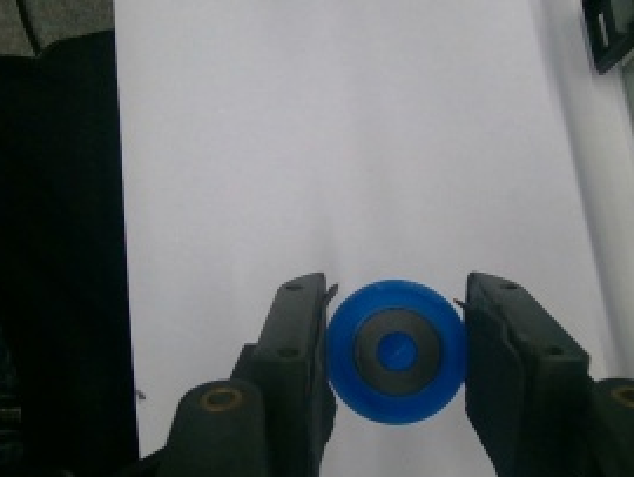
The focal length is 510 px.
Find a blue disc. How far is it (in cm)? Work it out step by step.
Position in the image: (395, 327)
Opposite edges: (391, 280), (401, 423)
Size in the image = sqrt((401 - 391)^2 + (423 - 280)^2) = 143 px
True size: about 2.5 cm
Distance = focal length * true size / size in the image = 510 * 2.5 / 143 = 8.9 cm
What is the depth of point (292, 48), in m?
0.17
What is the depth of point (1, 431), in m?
0.20
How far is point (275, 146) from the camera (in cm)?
16.7
